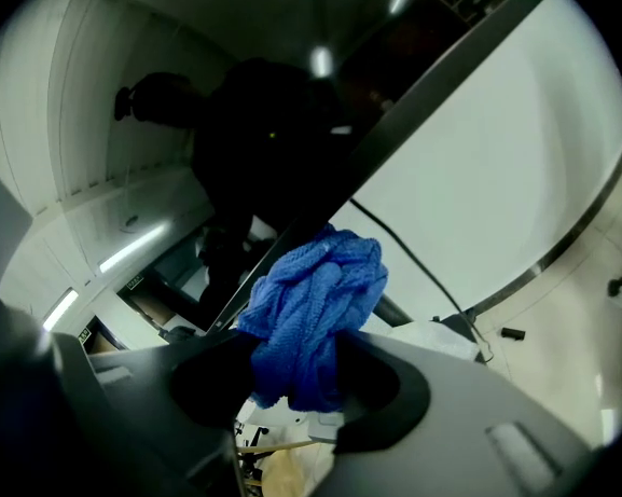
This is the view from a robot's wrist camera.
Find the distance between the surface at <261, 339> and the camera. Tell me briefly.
8.3 centimeters, roughly.
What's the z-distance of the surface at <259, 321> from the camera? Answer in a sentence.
The surface at <259, 321> sits about 8.6 centimeters away.
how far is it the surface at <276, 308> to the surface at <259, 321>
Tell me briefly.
approx 1.3 centimeters
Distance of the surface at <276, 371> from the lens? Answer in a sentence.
Its depth is about 7.4 centimeters.
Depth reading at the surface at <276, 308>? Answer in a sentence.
I'd say 8.9 centimeters.
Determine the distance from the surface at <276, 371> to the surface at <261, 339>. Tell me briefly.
Around 2.0 centimeters, point to point.
